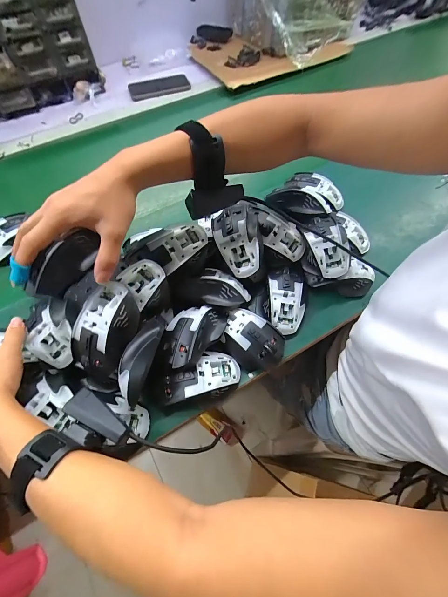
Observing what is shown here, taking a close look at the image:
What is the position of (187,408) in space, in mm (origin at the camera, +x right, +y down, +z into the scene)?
(-48, 148, 373)

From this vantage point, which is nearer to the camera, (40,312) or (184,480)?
(40,312)

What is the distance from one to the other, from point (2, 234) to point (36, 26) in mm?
508

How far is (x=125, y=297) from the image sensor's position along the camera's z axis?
33.0 cm

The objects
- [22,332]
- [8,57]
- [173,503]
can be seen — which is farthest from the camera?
[8,57]

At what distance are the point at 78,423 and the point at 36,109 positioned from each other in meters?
0.85

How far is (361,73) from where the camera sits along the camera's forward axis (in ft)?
3.19

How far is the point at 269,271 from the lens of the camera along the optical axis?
18.09 inches

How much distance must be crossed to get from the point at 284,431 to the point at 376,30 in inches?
54.86

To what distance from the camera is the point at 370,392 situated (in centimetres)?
38.0

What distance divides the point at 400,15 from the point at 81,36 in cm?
106.9

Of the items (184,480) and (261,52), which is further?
(184,480)

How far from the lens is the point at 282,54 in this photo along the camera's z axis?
827 mm

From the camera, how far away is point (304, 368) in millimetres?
560

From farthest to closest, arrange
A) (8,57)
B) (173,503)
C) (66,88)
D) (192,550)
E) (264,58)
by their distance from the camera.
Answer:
(264,58) → (66,88) → (8,57) → (173,503) → (192,550)

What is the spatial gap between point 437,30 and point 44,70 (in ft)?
4.45

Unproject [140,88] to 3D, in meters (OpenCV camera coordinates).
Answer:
(-0.231, -0.583, 0.772)

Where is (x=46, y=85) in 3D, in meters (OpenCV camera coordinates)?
(-0.460, -0.551, 0.718)

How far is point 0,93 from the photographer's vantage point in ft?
2.19

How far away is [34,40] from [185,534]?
0.97 meters

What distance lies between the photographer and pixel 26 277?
0.28 m

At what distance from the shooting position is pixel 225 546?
7.39 inches

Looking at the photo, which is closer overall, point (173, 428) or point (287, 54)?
point (173, 428)
